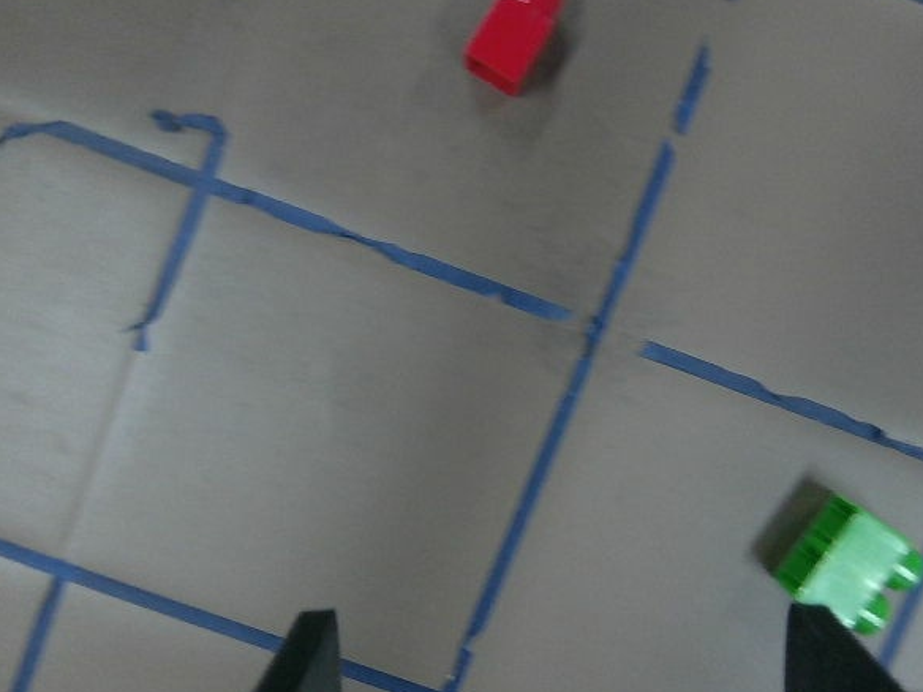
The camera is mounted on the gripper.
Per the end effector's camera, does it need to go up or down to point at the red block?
up
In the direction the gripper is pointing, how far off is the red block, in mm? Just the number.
238
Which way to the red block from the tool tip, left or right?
left
